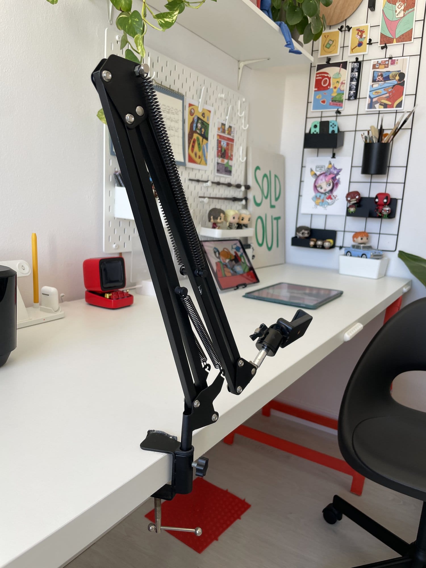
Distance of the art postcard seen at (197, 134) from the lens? 4.5 ft.
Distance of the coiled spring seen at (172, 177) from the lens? 2.3 ft.
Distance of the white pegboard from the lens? 4.5 ft.
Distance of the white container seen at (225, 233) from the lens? 4.5 ft.
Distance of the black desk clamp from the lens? 2.3 ft.
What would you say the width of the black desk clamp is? 0.6 ft.
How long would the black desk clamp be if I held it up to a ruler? 1.8 ft.
